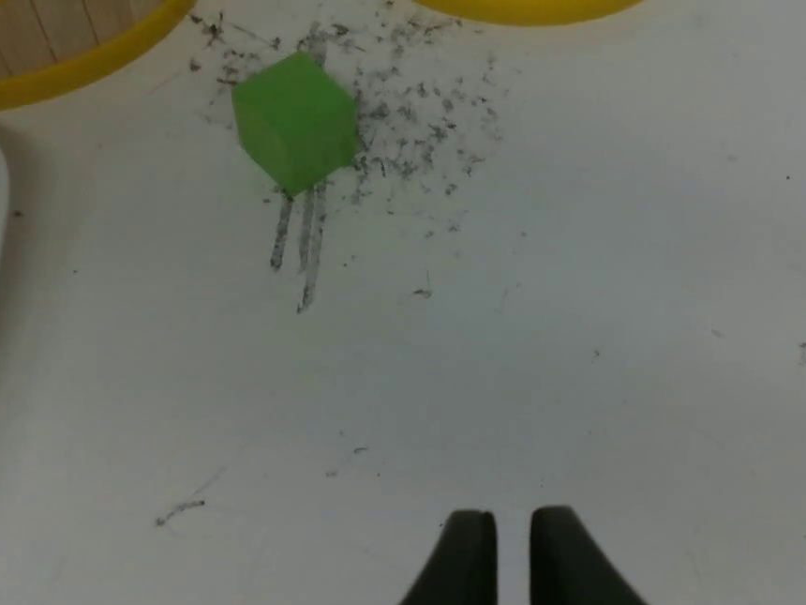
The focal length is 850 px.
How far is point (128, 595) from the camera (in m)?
0.271
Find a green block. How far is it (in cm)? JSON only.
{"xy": [295, 111], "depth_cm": 32.3}
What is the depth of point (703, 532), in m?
0.305
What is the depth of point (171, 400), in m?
0.301
